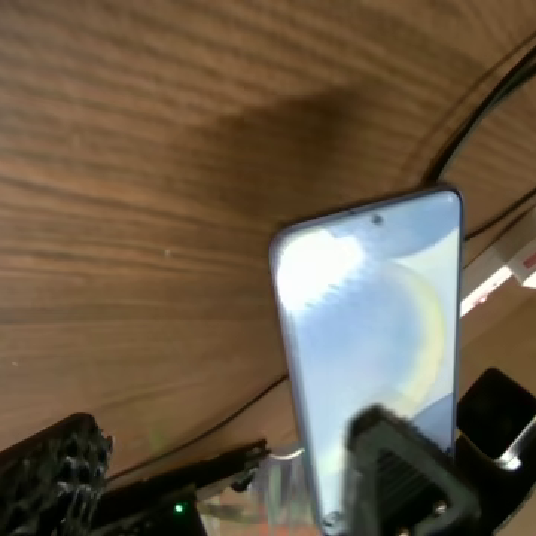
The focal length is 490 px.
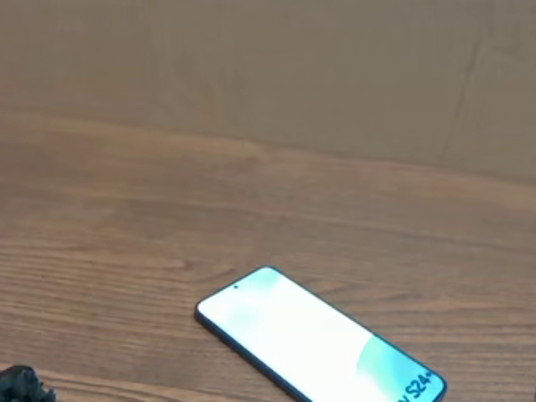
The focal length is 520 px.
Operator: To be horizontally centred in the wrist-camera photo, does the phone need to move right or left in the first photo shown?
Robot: Left.
